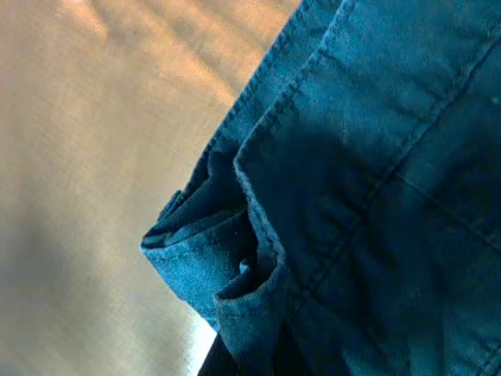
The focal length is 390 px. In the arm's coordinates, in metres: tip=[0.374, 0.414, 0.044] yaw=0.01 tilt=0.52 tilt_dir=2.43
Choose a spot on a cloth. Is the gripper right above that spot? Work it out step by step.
Cloth: pixel (399, 221)
Spot straight below the gripper: (297, 308)
Gap right in the image ≈ 0.030 m
Gap up in the image ≈ 0.030 m
Image right, in the arm's axes = (cos(yaw), sin(yaw)) = (cos(0.01), sin(0.01)) = (1.000, 0.010)
Image up, in the arm's axes = (-sin(yaw), cos(yaw)) = (-0.010, 1.000)
Move = gap right * image right + gap up * image up = 0.030 * (1.000, 0.010) + 0.030 * (-0.010, 1.000) = (0.030, 0.030) m
Goal = tip + move = (0.374, 0.414) + (0.030, 0.030) = (0.404, 0.444) m
Length of the move = sqrt(0.030^2 + 0.030^2) = 0.042 m
Lined up (within 0.02 m)? 0.042 >= 0.02, so no
